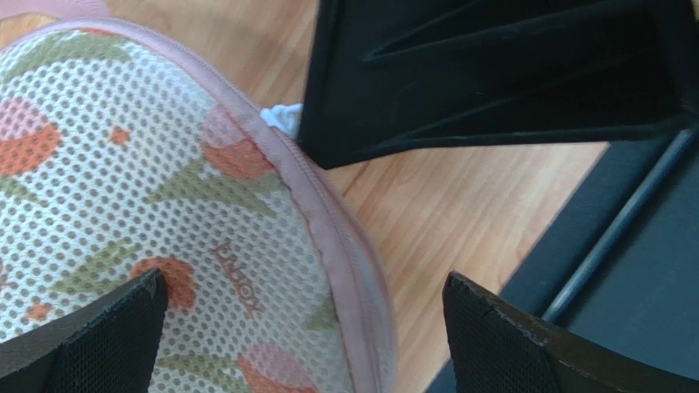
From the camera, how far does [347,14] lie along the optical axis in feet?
0.303

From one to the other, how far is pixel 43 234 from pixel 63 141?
0.027 metres

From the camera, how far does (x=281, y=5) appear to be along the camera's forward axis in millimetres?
194

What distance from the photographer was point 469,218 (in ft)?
0.639

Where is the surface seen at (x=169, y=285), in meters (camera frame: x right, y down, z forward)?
(-0.052, 0.025, 0.141)

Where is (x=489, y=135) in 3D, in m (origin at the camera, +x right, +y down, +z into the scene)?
(0.026, -0.011, 0.099)

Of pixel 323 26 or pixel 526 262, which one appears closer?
pixel 323 26

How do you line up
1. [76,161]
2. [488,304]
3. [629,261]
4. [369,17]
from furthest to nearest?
1. [629,261]
2. [76,161]
3. [488,304]
4. [369,17]

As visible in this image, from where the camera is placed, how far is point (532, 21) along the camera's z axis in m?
0.077

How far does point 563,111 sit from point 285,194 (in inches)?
2.82

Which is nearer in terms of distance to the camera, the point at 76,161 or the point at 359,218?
the point at 76,161

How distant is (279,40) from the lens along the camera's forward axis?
0.195m

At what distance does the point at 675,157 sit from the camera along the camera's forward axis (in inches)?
7.50

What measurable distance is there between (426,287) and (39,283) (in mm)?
132

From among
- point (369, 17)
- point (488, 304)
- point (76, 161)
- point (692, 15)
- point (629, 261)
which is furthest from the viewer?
point (629, 261)

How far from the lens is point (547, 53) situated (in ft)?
0.295

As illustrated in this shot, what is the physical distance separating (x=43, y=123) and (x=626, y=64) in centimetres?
14.1

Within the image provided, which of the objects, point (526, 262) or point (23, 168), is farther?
point (526, 262)

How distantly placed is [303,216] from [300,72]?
0.079 m

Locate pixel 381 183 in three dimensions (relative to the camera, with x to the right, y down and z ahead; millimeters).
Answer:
(12, -5, 196)

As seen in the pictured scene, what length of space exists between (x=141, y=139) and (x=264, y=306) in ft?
0.192

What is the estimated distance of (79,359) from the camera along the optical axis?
8.8 cm

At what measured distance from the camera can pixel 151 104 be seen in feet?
0.461
